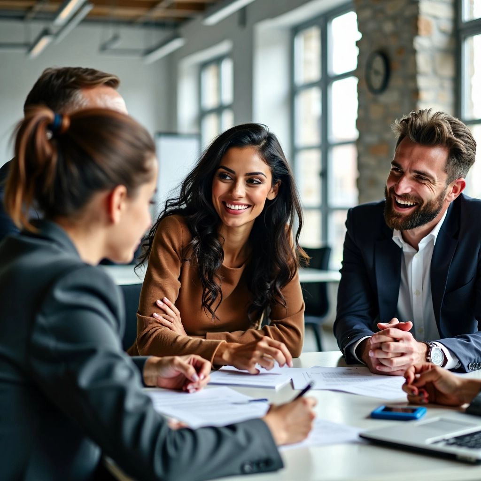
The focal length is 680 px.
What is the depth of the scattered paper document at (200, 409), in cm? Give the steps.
Endpoints: (155, 408), (269, 404)
Real size: about 26.7 cm
Size in pixels = sqrt((269 - 155)^2 + (408 - 404)^2) = 114 px
Distance from the camera = focal length * real size / size in pixels = 680 * 26.7 / 114 = 159.3 cm
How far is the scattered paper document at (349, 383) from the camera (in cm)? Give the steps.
Endpoints: (292, 373), (402, 386)
Real size: about 30.9 cm
Size in pixels = sqrt((402 - 292)^2 + (386 - 373)^2) = 111 px
Distance from the camera = focal length * real size / size in pixels = 680 * 30.9 / 111 = 189.3 cm
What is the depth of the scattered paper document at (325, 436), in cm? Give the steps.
Endpoints: (281, 447), (358, 440)
Real size: about 15.9 cm
Size in pixels = sqrt((358 - 281)^2 + (447 - 440)^2) = 77 px
Distance from the camera = focal length * real size / size in pixels = 680 * 15.9 / 77 = 140.4 cm
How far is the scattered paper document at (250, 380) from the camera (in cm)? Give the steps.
Endpoints: (210, 377), (291, 378)
Real size: about 22.8 cm
Size in pixels = sqrt((291 - 210)^2 + (378 - 377)^2) = 81 px
Distance from the camera = focal length * real size / size in pixels = 680 * 22.8 / 81 = 191.4 cm
